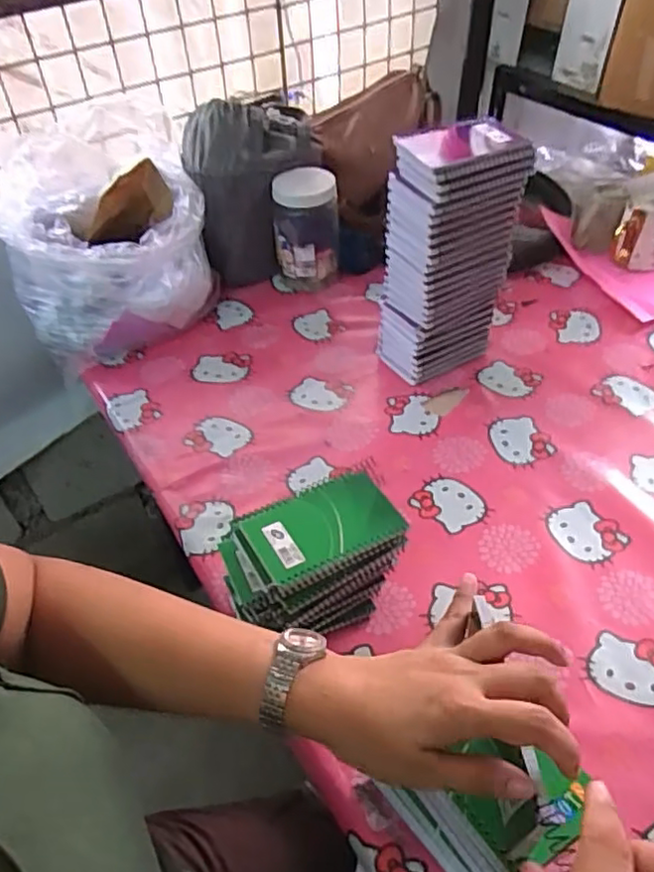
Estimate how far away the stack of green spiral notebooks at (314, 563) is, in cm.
62.1
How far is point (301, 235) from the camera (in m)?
0.991
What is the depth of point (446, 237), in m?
0.771
